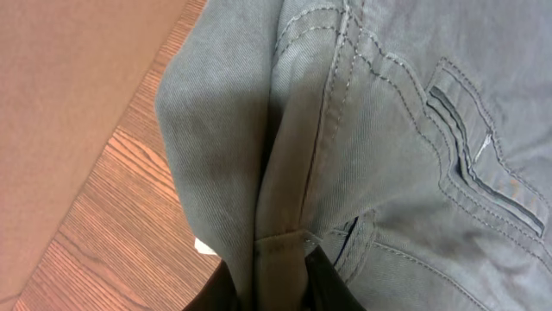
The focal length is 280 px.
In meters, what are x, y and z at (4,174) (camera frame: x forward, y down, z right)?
(0.314, 0.021, -0.308)

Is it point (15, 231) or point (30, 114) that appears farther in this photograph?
point (15, 231)

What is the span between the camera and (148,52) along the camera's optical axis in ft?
1.292

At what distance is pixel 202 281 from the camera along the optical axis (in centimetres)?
32.9

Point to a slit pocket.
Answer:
(479, 168)

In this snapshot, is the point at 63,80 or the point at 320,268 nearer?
the point at 320,268

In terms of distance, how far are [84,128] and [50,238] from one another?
0.175 m

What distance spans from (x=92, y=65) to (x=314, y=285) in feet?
1.267

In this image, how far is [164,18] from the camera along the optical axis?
0.390 m

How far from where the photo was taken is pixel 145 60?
396 mm

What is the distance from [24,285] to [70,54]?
0.343m

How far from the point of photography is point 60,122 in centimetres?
33.8

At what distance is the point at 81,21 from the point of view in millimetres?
306

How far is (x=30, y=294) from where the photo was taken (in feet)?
1.308

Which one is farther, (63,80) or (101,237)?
(101,237)

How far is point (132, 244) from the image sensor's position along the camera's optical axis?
1.194 feet

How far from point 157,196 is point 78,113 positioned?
0.469ft

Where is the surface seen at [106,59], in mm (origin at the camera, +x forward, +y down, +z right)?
(349, -122, -215)
